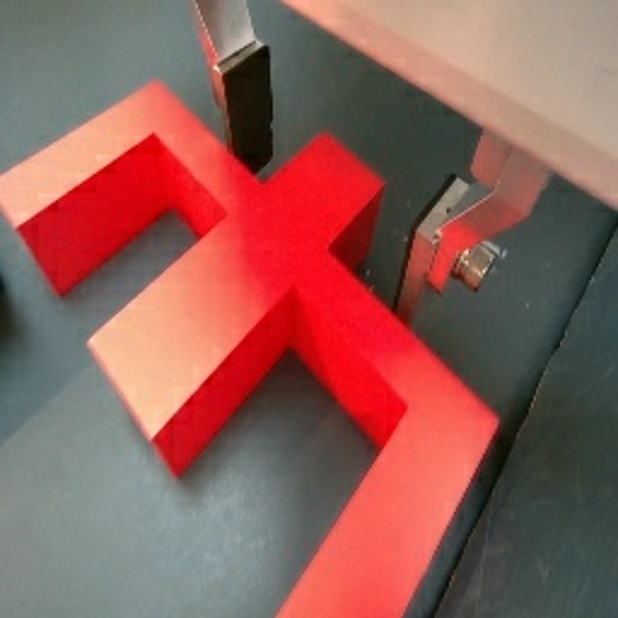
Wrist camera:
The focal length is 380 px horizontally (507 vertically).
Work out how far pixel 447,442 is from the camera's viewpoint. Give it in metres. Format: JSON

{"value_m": 0.098}

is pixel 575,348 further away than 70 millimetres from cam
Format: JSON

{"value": true}

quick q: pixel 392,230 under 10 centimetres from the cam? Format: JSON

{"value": false}

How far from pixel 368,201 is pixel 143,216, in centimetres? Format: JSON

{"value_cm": 9.2}

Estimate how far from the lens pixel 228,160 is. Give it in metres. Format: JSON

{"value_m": 0.137}

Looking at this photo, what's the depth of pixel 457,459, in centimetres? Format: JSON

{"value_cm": 9.7}

